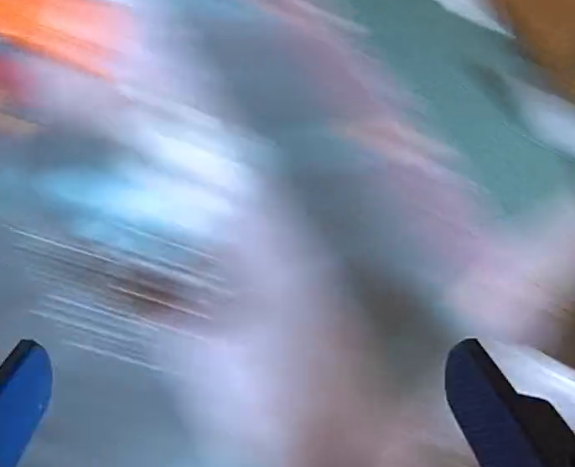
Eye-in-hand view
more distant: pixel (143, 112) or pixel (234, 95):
pixel (234, 95)
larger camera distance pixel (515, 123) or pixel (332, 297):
pixel (515, 123)
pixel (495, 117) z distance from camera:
31.1 inches
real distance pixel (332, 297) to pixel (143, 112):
7.6 inches
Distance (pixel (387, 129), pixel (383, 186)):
3.9 inches
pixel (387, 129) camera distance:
21.6 inches
